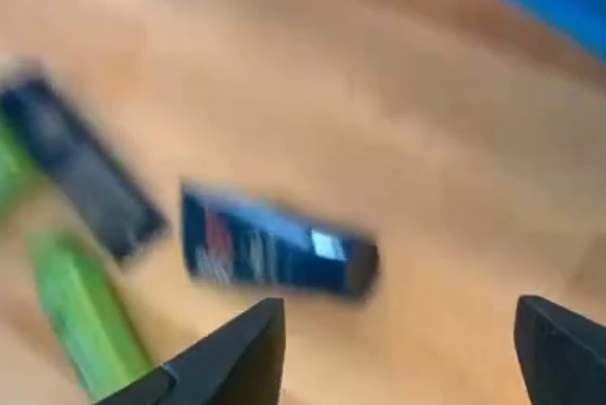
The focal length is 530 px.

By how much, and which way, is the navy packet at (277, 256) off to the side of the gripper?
left by 4.8 cm
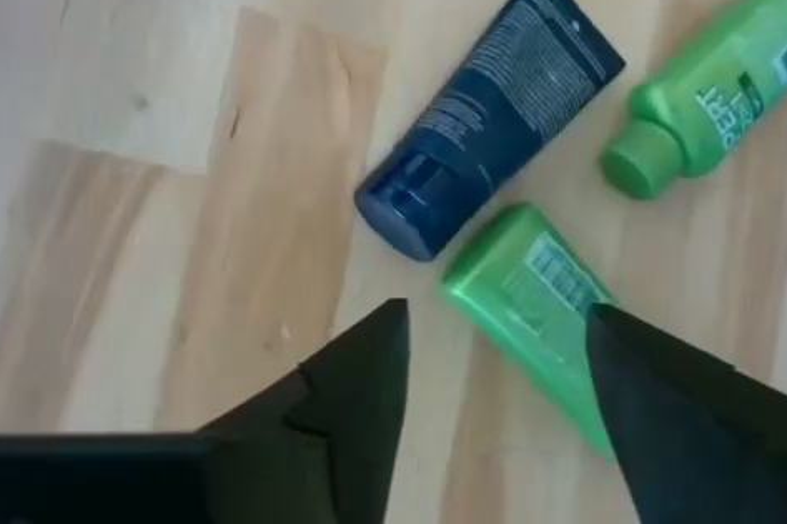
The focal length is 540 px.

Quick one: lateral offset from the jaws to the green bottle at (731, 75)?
right by 7.8 cm
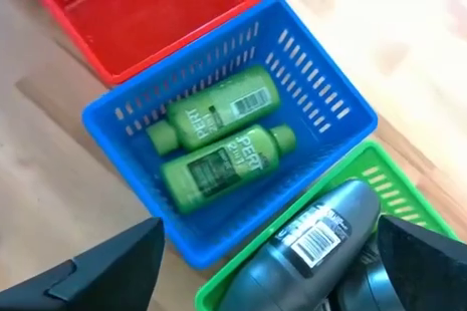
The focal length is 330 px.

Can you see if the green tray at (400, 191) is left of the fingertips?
no
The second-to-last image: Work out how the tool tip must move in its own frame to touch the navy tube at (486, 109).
left by 0.1 cm / up by 3.6 cm / forward by 5.3 cm
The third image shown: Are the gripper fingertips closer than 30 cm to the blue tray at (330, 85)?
yes
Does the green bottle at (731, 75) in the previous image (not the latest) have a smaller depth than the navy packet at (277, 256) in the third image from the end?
yes
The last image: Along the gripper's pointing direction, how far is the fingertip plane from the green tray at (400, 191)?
10.8 cm
